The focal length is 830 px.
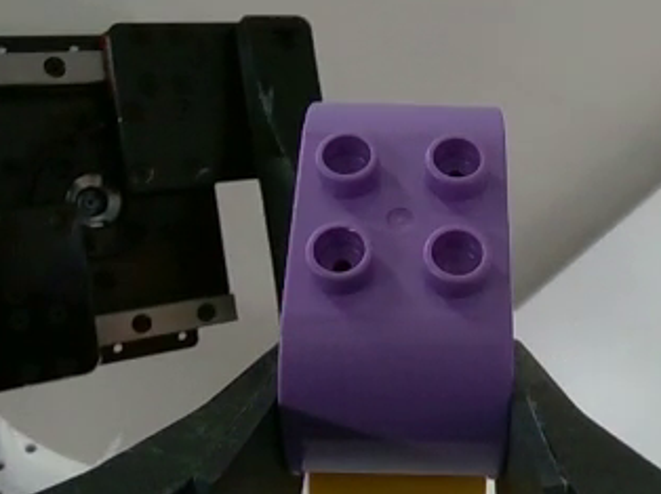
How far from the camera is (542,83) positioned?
0.801m

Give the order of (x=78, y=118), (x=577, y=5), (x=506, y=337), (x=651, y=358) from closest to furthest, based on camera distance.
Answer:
1. (x=506, y=337)
2. (x=78, y=118)
3. (x=651, y=358)
4. (x=577, y=5)

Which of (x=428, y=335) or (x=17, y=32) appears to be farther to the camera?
(x=17, y=32)

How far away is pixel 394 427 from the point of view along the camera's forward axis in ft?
0.374

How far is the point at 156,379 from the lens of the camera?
82.4 cm

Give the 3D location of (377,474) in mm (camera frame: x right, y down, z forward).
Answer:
(7, 34, 124)

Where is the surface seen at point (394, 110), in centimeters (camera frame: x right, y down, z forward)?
(1.0, -2.2, 13.2)

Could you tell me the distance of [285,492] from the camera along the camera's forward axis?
0.120m

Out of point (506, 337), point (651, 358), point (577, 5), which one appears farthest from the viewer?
point (577, 5)

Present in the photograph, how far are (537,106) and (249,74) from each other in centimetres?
60.8

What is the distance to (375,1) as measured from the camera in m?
0.753

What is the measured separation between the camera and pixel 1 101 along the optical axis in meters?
0.238

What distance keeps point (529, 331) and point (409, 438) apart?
0.673 meters

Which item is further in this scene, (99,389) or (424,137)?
(99,389)

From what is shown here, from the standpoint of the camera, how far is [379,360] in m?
0.112

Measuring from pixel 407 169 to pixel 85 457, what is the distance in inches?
30.85

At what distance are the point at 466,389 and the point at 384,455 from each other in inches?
0.63

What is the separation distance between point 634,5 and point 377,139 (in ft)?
2.499

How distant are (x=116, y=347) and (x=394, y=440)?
0.160 metres

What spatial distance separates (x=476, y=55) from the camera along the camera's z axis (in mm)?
783

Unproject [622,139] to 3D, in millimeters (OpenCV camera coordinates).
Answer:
(303, -112, 832)

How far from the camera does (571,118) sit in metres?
0.817

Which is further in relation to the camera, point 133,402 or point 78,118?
point 133,402
